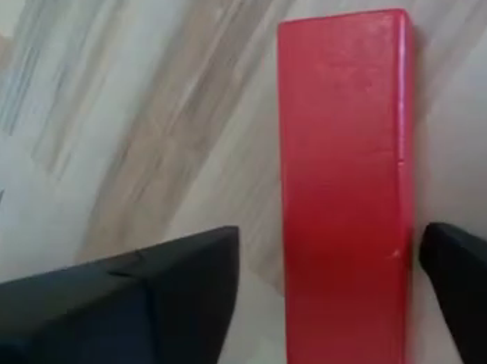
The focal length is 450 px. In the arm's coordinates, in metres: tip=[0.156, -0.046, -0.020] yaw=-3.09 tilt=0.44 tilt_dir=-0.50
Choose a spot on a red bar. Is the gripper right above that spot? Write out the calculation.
Red bar: pixel (347, 204)
Spot straight below the gripper: (335, 246)
Gap right in the image: about 0.007 m
Gap up in the image: about 0.014 m
Image right, in the arm's axes = (cos(yaw), sin(yaw)) = (cos(-3.09), sin(-3.09)) = (-0.999, -0.052)
Image up, in the arm's axes = (-sin(yaw), cos(yaw)) = (0.052, -0.999)
Move = gap right * image right + gap up * image up = 0.007 * (-0.999, -0.052) + 0.014 * (0.052, -0.999) = (-0.006, -0.014) m
Goal = tip + move = (0.156, -0.046) + (-0.006, -0.014) = (0.150, -0.060) m
Length of the move = sqrt((-0.006)^2 + (-0.014)^2) = 0.015 m
Lined up (within 0.02 m)? 0.015 < 0.02, so yes
